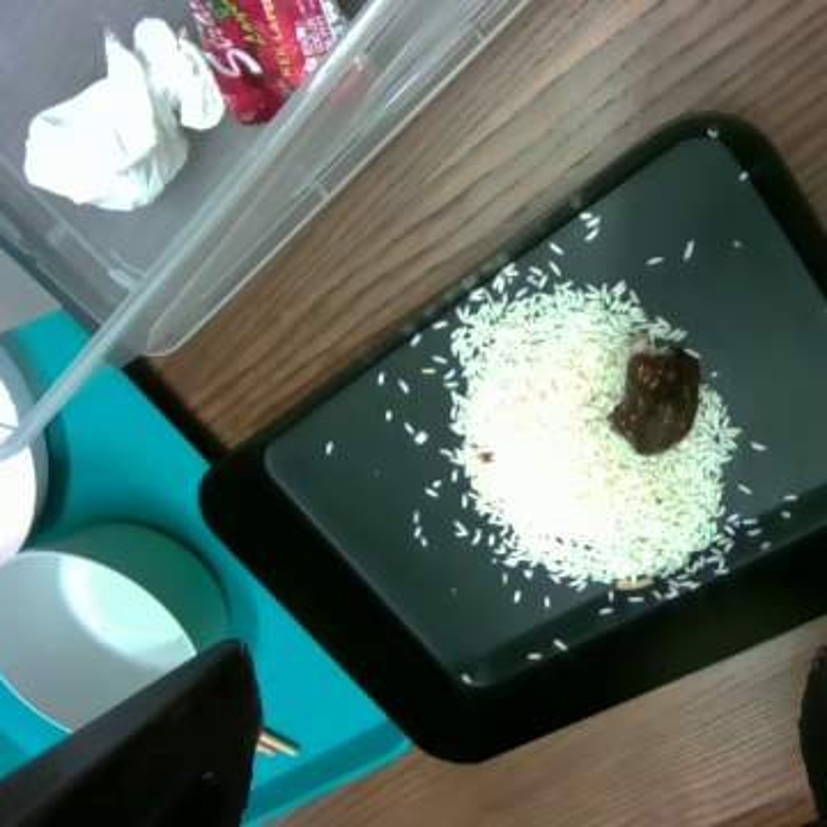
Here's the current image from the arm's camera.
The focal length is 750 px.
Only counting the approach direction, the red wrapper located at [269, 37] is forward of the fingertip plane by 21 centimeters.
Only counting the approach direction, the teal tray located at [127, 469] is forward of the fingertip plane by 25 centimeters.
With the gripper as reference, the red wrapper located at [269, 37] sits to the left.
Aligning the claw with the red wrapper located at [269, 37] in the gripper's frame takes 9 centimeters left and 8 centimeters up.
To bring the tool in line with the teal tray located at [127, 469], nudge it left.
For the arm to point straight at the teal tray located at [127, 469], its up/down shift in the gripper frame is 11 centimeters down.
